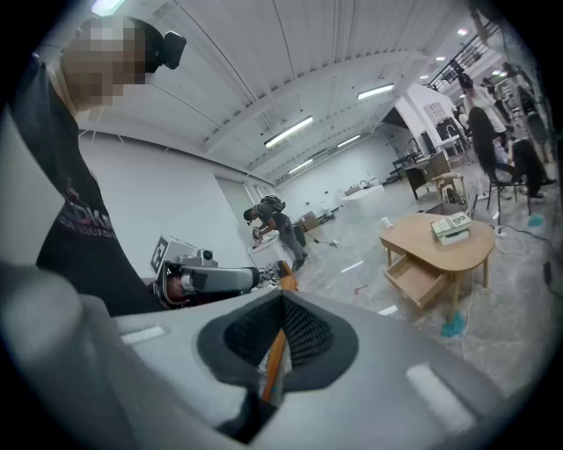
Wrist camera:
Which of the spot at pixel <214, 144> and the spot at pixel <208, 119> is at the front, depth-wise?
The spot at pixel <208, 119>.
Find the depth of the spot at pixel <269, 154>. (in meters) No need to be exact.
About 3.6m.
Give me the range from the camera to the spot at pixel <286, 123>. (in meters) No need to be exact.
About 2.7m.
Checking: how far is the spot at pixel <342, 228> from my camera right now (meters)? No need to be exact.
About 3.4m.
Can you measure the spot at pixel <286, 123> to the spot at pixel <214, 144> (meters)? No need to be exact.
About 1.8m.
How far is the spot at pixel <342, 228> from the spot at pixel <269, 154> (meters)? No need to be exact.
About 3.0m.
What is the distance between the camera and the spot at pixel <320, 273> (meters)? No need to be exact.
About 2.0m.
